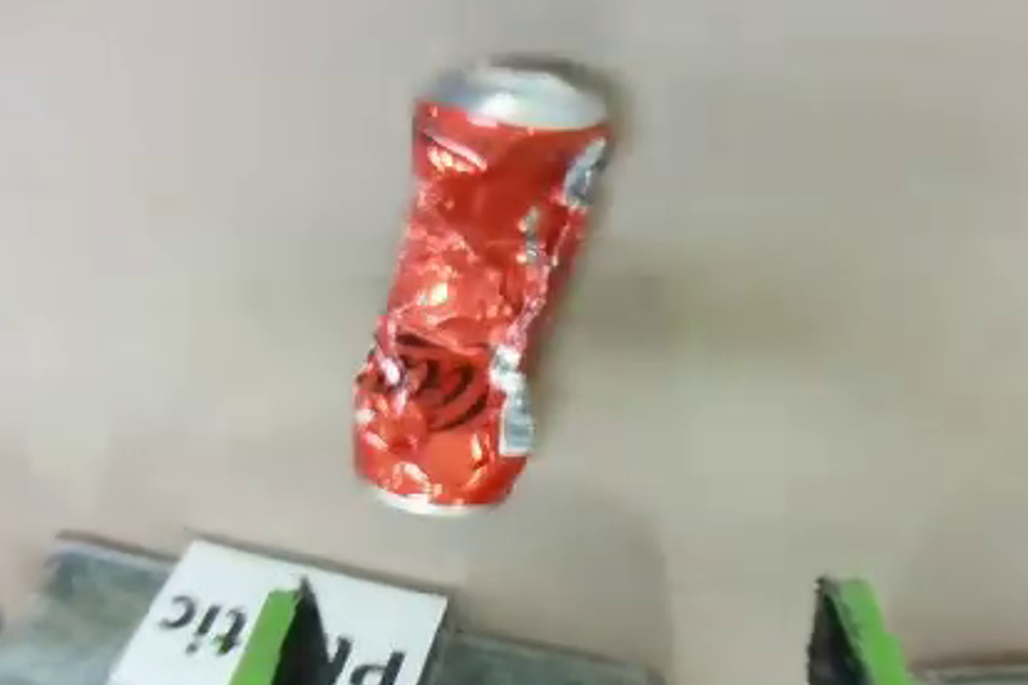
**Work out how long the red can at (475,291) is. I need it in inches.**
I'd put the red can at (475,291) at 5.1 inches.

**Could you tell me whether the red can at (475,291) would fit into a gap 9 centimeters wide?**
Yes.

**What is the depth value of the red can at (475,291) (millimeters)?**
Looks like 247 millimeters.

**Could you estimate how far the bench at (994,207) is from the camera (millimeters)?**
Roughly 242 millimeters.

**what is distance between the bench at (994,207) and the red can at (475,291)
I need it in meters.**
0.156 meters or so.

